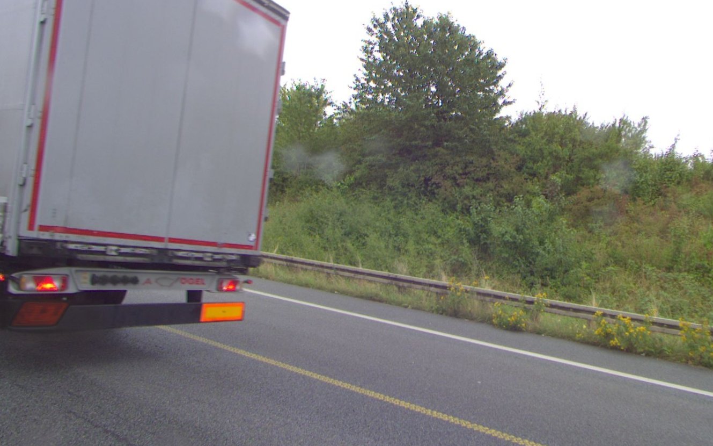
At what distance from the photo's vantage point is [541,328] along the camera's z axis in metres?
11.7

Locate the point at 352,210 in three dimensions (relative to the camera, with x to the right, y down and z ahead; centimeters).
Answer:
(-12, -45, 2071)

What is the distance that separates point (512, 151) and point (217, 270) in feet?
60.2

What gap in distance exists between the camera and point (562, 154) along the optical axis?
65.0 ft

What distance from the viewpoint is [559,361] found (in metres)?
8.20

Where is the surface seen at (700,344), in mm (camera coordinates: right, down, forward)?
(6600, 2223, 9409)

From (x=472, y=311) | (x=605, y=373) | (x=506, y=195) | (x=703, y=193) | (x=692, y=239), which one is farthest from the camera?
(x=506, y=195)

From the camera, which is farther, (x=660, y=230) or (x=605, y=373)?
(x=660, y=230)

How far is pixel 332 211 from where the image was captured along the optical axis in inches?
885

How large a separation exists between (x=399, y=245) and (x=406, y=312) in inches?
267

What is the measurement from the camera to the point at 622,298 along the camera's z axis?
14.8 m

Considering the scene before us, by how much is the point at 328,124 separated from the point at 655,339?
21.3m

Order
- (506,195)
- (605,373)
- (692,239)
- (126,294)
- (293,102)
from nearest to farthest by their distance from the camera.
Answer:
(126,294) → (293,102) → (605,373) → (692,239) → (506,195)

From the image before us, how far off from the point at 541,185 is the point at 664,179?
4.63 metres

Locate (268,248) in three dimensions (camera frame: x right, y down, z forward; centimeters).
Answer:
(-98, 28, 618)

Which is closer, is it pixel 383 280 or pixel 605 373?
pixel 605 373

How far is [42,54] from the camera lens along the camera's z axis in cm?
443

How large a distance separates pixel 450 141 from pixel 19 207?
65.6 feet

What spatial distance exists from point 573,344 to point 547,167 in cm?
1190

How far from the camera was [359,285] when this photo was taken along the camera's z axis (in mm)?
15266

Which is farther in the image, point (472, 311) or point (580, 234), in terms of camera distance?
point (580, 234)

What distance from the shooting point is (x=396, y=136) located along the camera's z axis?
2534cm

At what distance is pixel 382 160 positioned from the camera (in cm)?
2267
